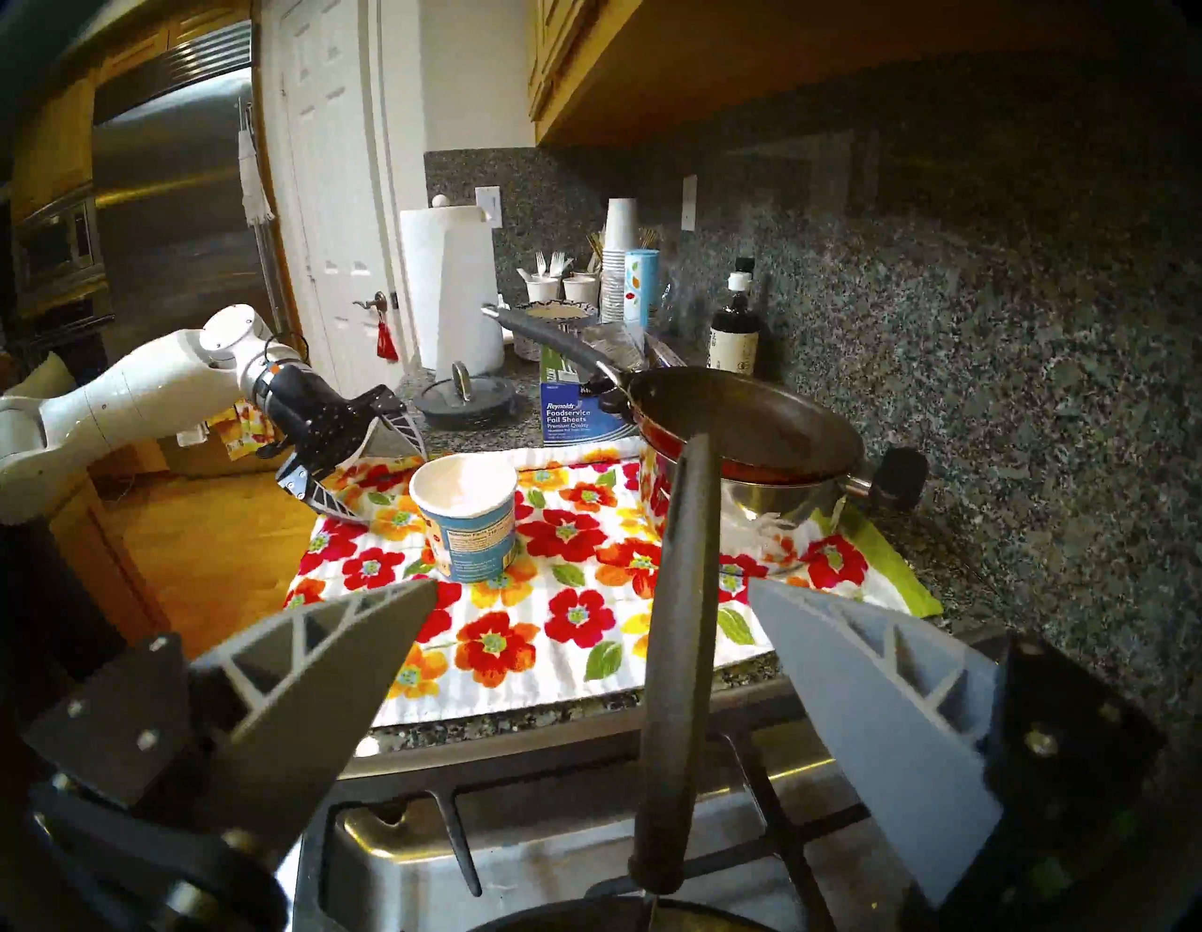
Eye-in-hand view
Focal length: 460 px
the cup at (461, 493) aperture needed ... 0.07 m
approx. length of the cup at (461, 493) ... 0.11 m
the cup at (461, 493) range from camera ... 0.40 m
